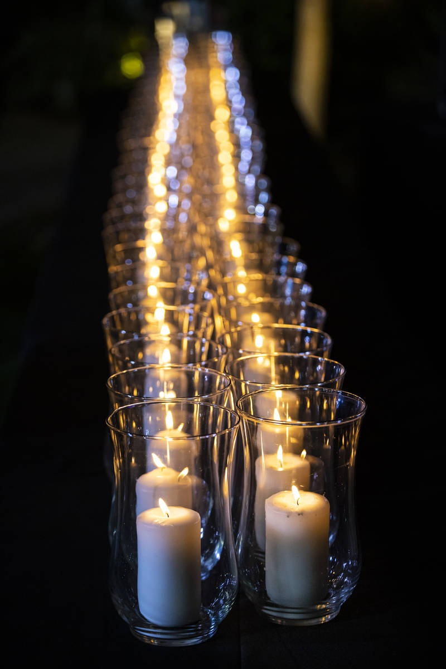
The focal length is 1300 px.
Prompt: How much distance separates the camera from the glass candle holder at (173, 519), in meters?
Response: I'd say 1.116 m.

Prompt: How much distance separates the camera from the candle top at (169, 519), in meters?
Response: I'd say 1.116 m.

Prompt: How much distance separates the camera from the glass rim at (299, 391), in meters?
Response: I'd say 1.193 m.

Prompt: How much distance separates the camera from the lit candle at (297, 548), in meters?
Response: I'd say 1.141 m.

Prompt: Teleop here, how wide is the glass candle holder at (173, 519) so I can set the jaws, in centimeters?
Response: About 9.9 cm.

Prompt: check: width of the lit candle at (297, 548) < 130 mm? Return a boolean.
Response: true

